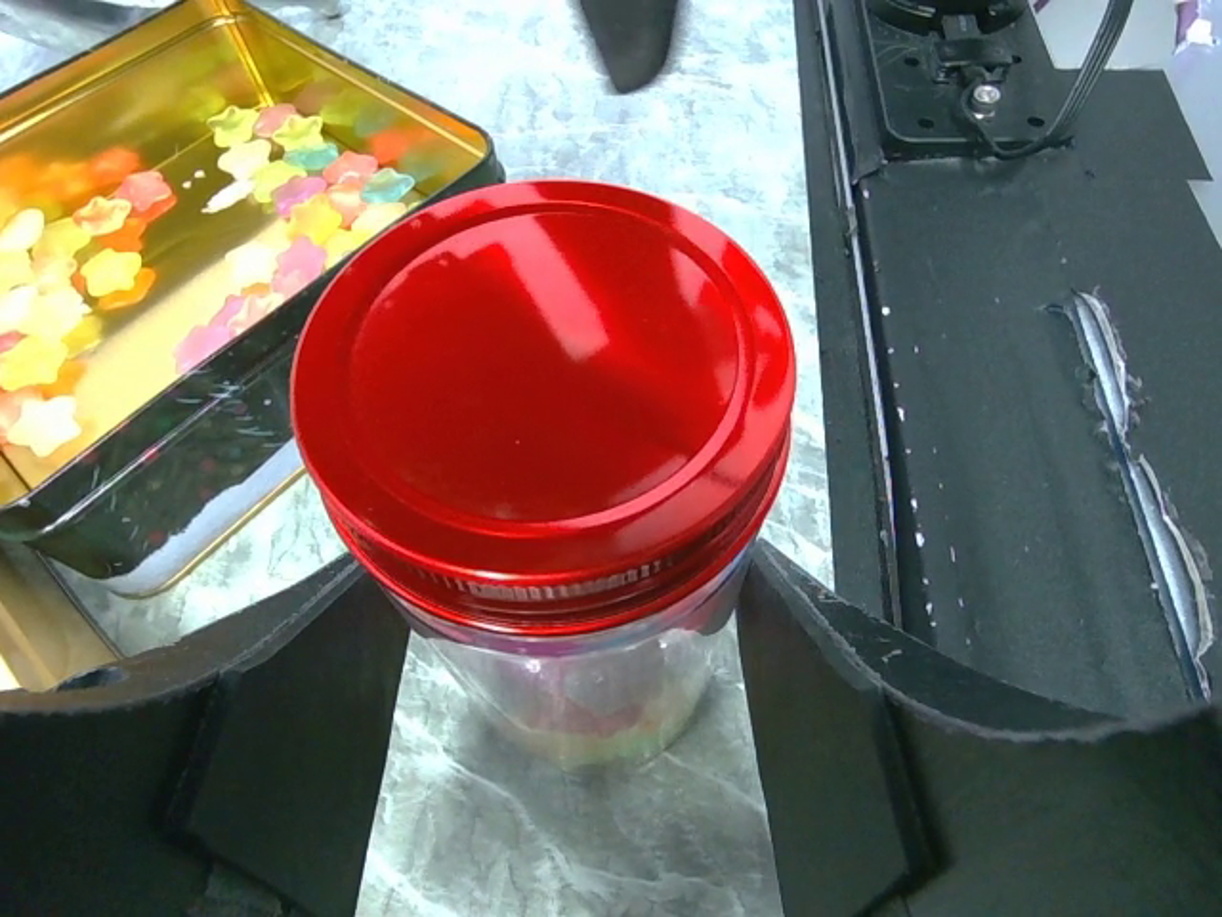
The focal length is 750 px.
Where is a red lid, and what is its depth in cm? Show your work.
Location: (545, 377)
Edges: (293, 407), (789, 407)
Size in pixels = 789 - 293 = 496 px
Actual size: about 5.8 cm
Distance = focal length * actual size / size in pixels = 750 * 5.8 / 496 = 8.8 cm
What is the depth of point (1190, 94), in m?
0.29
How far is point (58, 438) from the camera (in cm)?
23.7
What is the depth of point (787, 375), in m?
0.09
